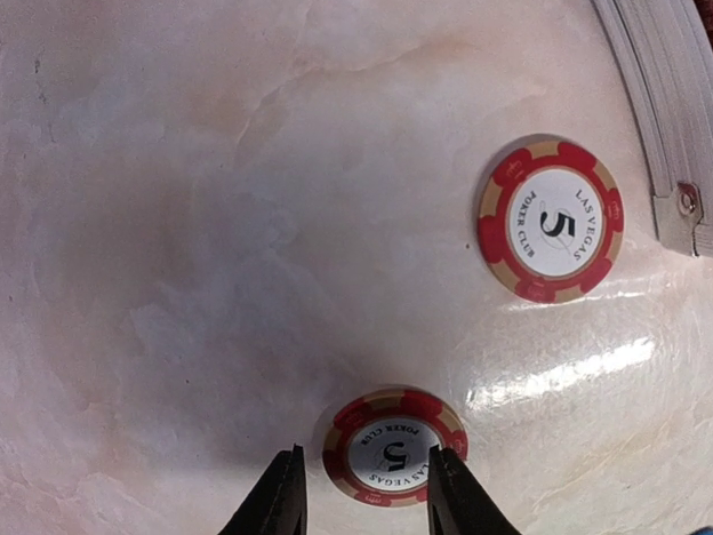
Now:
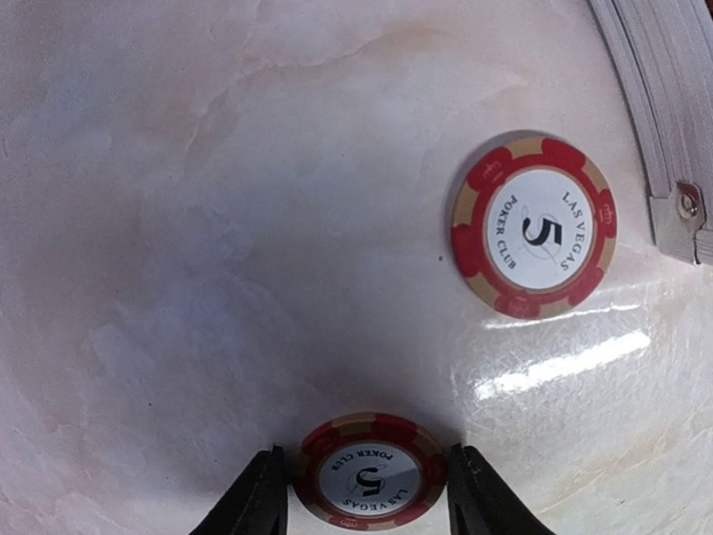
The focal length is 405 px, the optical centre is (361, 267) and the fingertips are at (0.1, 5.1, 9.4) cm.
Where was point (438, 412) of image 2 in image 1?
[460, 390]
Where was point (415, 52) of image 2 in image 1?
[448, 62]
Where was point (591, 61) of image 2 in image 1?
[602, 73]
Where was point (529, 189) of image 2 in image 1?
[547, 186]
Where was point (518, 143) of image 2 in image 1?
[537, 145]
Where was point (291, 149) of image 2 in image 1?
[336, 144]
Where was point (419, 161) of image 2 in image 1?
[451, 159]
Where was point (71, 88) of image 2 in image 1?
[123, 79]
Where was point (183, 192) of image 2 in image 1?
[233, 180]
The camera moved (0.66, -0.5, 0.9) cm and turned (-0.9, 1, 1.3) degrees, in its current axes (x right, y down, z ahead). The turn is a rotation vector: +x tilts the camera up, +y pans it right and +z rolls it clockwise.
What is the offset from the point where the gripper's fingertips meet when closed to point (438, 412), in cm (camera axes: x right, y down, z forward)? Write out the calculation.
Same point in image 1: (460, 390)
Lens distortion: small
With the camera's turn undone = (460, 390) rotated by (0.9, -1, -1.3) degrees = (455, 380)
Shift in y = 380 - 412 = -32 px
Pixels from centre = 380 - 267 = 113 px
Depth = (focal length * move down - pixels from centre * move ahead) / shift = (405 * (-0.5) - 113 * 0.9) / (-32) = (-202.5 - 101.7) / (-32) = -304.2 / (-32) = 9.5 cm
Right of the camera: about 1.9 cm
Down from the camera: about 3.6 cm
Offset = (right, down, depth) - fingertips = (1.9, 3.6, 9.5) - (0.1, 5.1, 9.4) = (1.8, -1.5, 0.1) cm
Is that point where the fingertips would close? maybe
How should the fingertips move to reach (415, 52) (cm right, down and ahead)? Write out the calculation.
Same point in image 1: (448, 62)
Lens distortion: too large to triangulate
Estimated depth: about 7.6 cm
Right of the camera: about 1.1 cm
Down from the camera: about -4.5 cm
Offset = (right, down, depth) - fingertips = (1.1, -4.5, 7.6) - (0.1, 5.1, 9.4) = (1.0, -9.6, -1.8) cm
Is that point where the fingertips would close? no
